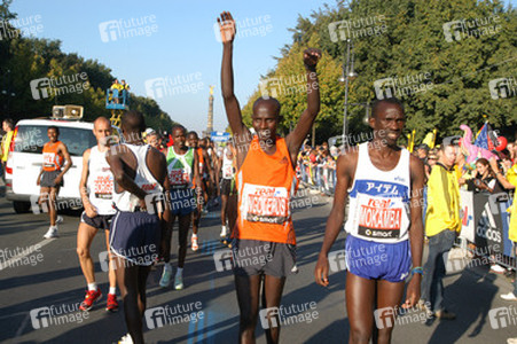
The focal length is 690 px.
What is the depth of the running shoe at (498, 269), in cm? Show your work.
Opposite edges: (490, 267), (506, 271)
Actual span across the view ≈ 23.3 cm
Apparent span = √((506 − 490)² + (271 − 267)²) = 16 px
Distance from the camera = focal length × actual span / apparent span = 690 × 23.3 / 16 = 1004.8 cm
